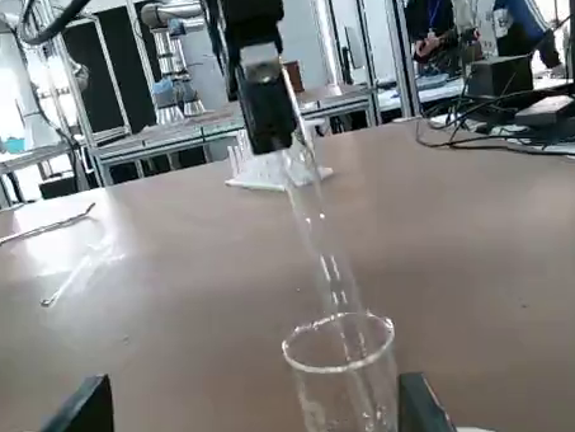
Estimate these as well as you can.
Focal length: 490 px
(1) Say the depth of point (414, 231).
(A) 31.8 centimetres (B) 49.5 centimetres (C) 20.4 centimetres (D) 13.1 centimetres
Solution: (B) 49.5 centimetres
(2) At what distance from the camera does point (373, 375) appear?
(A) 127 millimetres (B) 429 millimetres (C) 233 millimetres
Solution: (C) 233 millimetres
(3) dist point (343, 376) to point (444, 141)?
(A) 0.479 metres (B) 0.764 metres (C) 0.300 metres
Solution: (B) 0.764 metres
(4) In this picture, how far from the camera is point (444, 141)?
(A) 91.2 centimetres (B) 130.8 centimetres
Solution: (A) 91.2 centimetres
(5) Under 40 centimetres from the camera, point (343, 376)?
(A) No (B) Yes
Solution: (B) Yes
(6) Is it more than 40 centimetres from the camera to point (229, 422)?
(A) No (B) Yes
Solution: (A) No
